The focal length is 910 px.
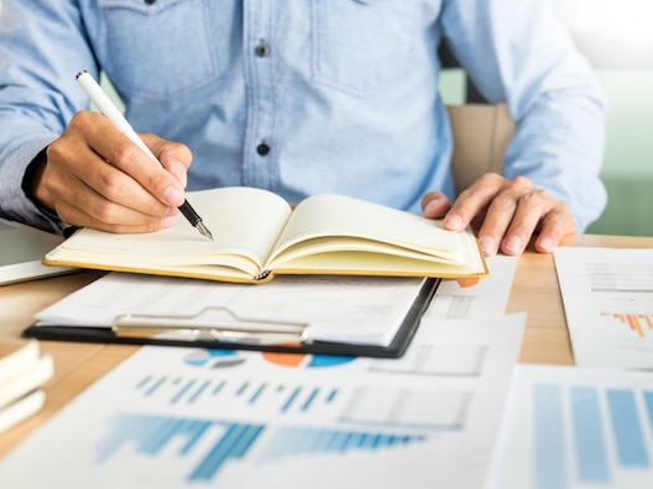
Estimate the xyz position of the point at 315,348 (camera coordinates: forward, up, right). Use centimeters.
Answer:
(65, -7, -1)

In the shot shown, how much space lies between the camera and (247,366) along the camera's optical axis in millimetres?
628

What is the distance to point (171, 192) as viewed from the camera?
856 millimetres

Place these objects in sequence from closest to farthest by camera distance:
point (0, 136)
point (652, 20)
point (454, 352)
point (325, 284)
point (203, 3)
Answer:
point (454, 352), point (325, 284), point (0, 136), point (203, 3), point (652, 20)

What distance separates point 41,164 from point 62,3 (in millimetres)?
460

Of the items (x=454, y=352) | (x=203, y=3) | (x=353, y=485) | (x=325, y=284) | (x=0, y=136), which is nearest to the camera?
(x=353, y=485)

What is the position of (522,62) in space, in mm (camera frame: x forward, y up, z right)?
(1479, 295, 317)

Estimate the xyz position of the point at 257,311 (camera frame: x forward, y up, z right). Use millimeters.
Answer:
(724, -53, -54)

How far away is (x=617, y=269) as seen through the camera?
2.92 feet

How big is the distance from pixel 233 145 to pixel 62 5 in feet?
1.11

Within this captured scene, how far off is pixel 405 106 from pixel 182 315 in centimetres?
86

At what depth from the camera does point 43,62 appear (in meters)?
1.36

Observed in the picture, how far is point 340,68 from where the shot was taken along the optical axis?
4.72ft

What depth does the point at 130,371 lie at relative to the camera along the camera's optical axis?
62cm

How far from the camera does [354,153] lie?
1.47m

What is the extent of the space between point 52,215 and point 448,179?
695 millimetres

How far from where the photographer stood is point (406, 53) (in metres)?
1.48

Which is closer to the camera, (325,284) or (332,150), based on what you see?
(325,284)

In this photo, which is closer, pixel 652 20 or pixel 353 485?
pixel 353 485

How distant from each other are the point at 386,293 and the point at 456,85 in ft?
5.35

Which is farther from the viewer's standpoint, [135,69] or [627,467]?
[135,69]

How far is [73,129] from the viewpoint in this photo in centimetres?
93

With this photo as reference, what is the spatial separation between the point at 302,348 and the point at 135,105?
938 millimetres
